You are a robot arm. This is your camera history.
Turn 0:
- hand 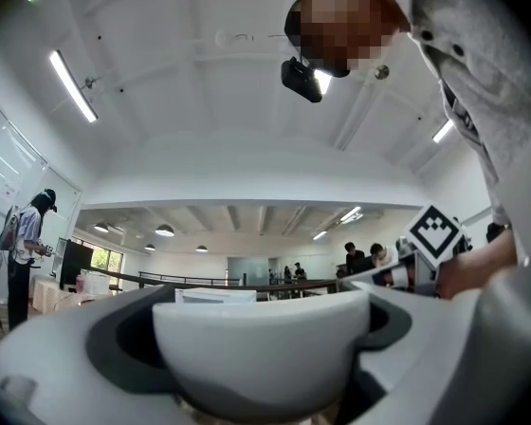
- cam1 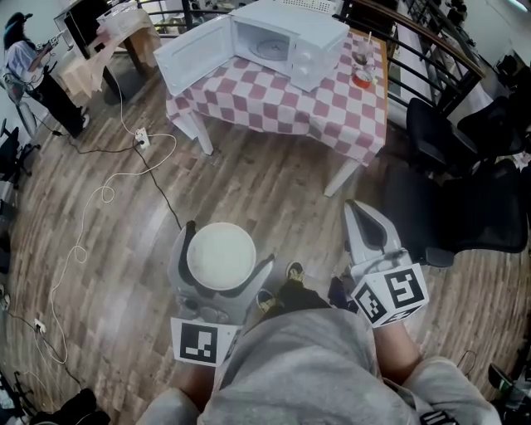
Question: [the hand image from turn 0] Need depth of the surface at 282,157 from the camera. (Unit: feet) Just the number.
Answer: 8

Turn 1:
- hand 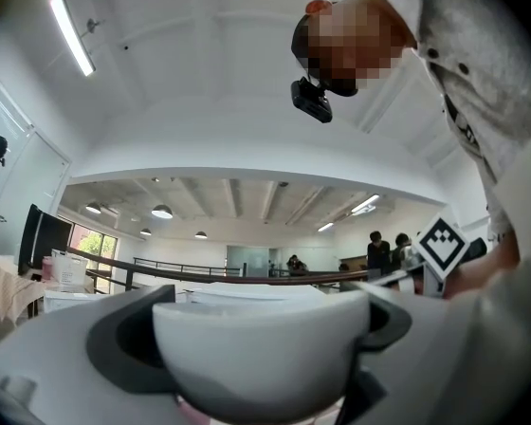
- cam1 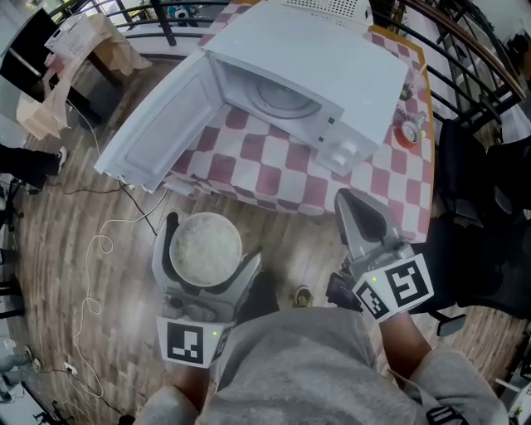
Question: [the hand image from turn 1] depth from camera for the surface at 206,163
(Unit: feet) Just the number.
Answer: 5

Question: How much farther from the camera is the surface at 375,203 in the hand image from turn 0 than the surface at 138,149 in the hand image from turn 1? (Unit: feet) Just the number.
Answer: 2

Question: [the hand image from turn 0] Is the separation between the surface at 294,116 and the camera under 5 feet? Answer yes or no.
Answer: no

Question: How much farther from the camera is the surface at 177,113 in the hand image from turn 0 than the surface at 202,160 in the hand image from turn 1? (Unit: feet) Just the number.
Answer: 2

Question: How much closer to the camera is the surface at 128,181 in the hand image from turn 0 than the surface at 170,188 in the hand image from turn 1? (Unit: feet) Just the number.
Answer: 8

